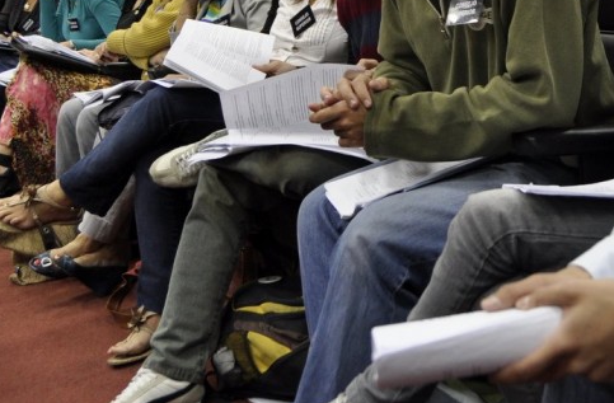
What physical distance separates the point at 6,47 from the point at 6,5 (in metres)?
0.70

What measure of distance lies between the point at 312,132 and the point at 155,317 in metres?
0.74

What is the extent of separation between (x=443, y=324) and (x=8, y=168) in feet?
11.4

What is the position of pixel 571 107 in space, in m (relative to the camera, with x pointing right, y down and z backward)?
(0.42, -0.15, -1.79)

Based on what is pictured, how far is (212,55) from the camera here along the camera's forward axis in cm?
255

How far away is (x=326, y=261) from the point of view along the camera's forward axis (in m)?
2.02

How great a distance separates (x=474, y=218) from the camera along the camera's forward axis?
1454 millimetres

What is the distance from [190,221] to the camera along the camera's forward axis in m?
2.41

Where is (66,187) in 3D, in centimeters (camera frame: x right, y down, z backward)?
(-60, -4, -294)

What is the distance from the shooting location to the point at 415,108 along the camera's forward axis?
6.17 feet

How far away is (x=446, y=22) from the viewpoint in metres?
1.97

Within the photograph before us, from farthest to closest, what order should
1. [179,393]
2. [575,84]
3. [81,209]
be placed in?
[81,209]
[179,393]
[575,84]

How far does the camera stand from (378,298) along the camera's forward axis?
177 cm

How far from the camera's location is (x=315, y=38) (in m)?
2.70

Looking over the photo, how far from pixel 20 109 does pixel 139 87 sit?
92cm

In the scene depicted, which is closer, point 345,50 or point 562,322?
point 562,322

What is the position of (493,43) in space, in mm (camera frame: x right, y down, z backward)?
(314, -264, -1908)

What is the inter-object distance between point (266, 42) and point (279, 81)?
34 centimetres

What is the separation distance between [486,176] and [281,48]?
3.37ft

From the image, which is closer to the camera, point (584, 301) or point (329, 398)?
point (584, 301)

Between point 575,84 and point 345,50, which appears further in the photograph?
point 345,50

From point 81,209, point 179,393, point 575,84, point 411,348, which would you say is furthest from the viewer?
point 81,209

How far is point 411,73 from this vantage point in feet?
6.90
